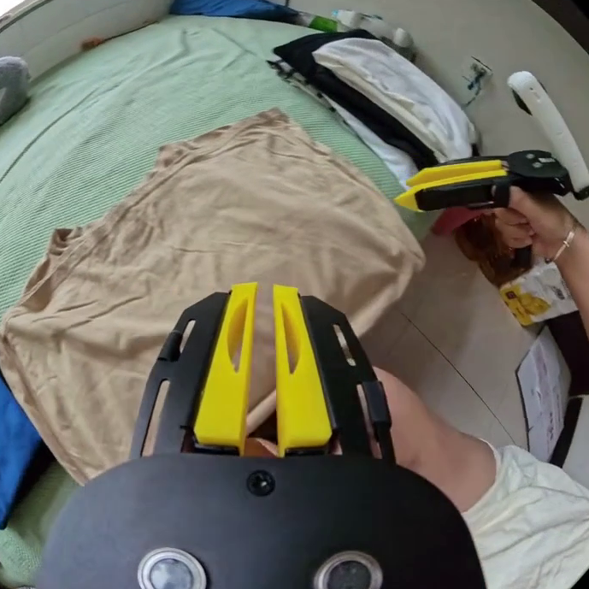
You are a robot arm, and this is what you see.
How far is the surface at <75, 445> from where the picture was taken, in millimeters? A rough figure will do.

193

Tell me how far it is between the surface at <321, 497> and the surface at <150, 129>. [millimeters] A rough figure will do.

531

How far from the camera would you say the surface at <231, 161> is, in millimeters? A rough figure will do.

329

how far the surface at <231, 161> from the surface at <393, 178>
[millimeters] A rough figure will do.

279

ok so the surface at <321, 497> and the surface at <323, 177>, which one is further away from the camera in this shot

surface at <323, 177>

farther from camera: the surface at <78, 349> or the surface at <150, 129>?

surface at <150, 129>

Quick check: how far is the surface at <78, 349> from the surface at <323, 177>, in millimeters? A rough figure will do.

422

